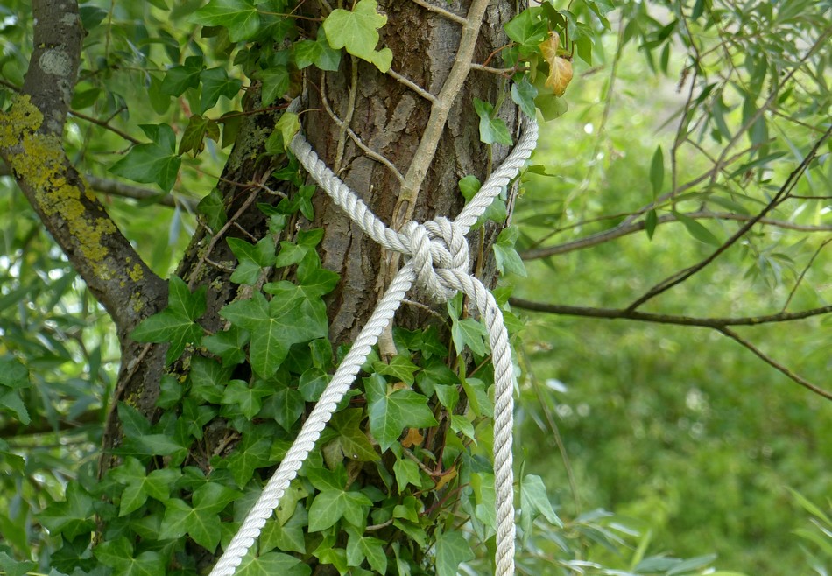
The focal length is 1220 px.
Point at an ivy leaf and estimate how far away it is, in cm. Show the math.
Location: (276, 326)
Endpoints: (222, 317), (326, 319)
Size in the image = √((326 - 222)² + (319 - 317)²) = 104 px
Actual size ≈ 7.0 cm
Distance = focal length × actual size / size in the image = 1220 × 7.0 / 104 = 82.1 cm
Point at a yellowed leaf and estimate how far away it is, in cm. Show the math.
Location: (556, 65)
Endpoints: (549, 32), (561, 95)
Size in the image = √((561 - 549)² + (95 - 32)²) = 64 px
Actual size ≈ 4.4 cm
Distance = focal length × actual size / size in the image = 1220 × 4.4 / 64 = 83.9 cm
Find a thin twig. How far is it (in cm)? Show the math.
Location: (412, 86)
Endpoints: (388, 70), (435, 101)
Size in the image = √((435 - 388)² + (101 - 70)²) = 56 px
Actual size ≈ 3.8 cm
Distance = focal length × actual size / size in the image = 1220 × 3.8 / 56 = 82.8 cm
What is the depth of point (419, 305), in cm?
83.9
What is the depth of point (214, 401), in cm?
85.5
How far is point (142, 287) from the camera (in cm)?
95.6
